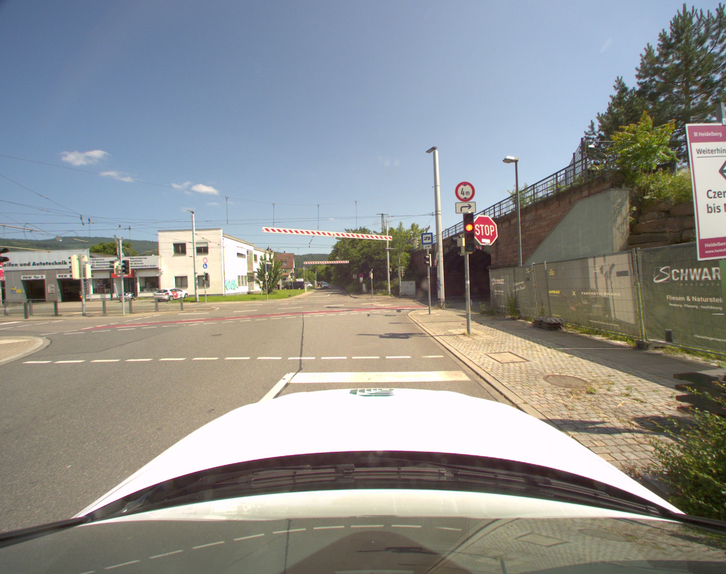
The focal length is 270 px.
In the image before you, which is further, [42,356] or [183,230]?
[183,230]

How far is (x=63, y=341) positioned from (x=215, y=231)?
30.0m

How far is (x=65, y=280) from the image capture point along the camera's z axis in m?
36.5

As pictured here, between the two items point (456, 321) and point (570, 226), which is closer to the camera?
point (456, 321)

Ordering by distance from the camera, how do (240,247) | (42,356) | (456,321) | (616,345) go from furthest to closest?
(240,247), (456,321), (42,356), (616,345)

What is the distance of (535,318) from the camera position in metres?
8.39

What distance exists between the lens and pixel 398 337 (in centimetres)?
803

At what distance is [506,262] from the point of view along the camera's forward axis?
1790 cm

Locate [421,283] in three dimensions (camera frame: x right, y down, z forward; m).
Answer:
(6.96, -0.24, 35.74)

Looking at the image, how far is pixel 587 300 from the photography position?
6819mm

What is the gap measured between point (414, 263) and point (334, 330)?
103ft

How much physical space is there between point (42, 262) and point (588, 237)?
56.3 metres

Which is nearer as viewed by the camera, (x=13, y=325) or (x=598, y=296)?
(x=598, y=296)

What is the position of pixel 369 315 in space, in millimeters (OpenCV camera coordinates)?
(74, 1541, 13946)

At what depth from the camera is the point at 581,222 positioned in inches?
467

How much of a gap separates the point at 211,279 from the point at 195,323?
26.4 m

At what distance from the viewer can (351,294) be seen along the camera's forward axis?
36997mm

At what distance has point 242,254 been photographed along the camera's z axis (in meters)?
42.1

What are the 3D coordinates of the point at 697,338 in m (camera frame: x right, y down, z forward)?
(5.52, 0.88, 4.56)

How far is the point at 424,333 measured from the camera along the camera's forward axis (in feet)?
28.1

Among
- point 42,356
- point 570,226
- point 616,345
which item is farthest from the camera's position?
point 570,226

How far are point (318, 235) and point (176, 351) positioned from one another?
9.02 metres

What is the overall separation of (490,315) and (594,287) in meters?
5.29
